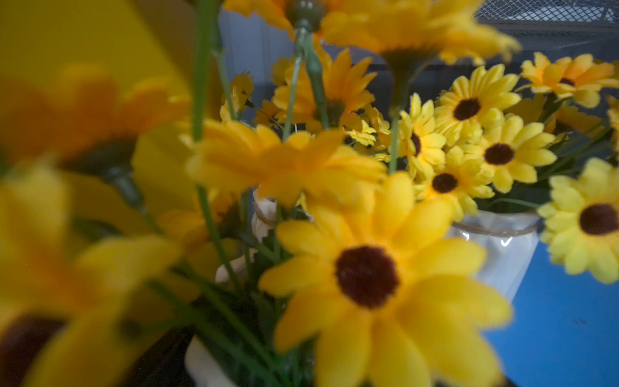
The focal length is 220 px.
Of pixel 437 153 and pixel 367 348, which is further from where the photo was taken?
pixel 437 153

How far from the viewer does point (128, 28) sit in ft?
0.27

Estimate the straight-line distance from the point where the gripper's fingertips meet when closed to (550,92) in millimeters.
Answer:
157

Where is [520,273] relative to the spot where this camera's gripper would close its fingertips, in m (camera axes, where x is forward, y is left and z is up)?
(0.058, -0.150, -0.003)

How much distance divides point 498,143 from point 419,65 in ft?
0.25

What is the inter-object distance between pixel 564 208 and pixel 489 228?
0.07 m

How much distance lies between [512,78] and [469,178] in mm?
49

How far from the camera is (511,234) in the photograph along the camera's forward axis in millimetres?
143

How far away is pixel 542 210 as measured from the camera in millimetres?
81

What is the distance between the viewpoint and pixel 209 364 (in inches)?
2.52

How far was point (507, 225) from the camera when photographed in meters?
0.14

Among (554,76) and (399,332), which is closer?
(399,332)

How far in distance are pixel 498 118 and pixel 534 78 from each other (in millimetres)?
30

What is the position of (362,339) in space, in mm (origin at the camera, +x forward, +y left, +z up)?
(57, -14, -36)

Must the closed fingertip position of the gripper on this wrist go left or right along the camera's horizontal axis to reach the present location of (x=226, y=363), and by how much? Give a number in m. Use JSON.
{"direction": "left", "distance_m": 0.026}

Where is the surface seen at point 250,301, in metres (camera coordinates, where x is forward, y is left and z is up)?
(0.080, 0.022, -0.038)

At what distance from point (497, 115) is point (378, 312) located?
11.3cm

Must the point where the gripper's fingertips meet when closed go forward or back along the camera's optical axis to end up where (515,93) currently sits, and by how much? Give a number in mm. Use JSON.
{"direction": "forward", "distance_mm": 23}

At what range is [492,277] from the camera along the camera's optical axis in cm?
14.9

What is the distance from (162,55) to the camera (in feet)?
0.34

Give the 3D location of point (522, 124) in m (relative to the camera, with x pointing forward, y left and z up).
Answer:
(0.113, -0.111, 0.034)

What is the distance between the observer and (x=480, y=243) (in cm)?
14.6

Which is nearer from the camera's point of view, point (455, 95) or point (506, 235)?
point (455, 95)

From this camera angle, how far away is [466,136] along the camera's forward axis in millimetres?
117

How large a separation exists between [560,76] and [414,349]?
147 mm

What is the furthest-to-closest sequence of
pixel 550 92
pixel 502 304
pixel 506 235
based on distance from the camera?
pixel 506 235
pixel 550 92
pixel 502 304

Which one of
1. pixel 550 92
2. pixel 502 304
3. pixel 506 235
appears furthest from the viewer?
pixel 506 235
